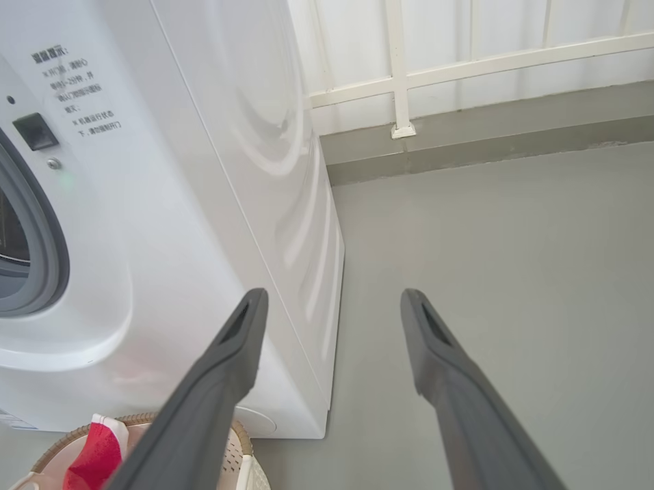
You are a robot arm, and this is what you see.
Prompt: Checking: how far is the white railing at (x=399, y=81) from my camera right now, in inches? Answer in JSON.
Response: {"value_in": 42.3}

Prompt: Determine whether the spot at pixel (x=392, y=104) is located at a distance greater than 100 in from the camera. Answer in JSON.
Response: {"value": false}

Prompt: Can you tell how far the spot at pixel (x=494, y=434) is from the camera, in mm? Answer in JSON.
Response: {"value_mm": 60}

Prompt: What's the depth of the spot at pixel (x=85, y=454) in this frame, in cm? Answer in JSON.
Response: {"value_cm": 38.0}

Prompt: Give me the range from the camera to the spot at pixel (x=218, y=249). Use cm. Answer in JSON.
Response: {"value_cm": 26.3}

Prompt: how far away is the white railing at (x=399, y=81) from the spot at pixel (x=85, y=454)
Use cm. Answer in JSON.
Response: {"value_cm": 115.6}

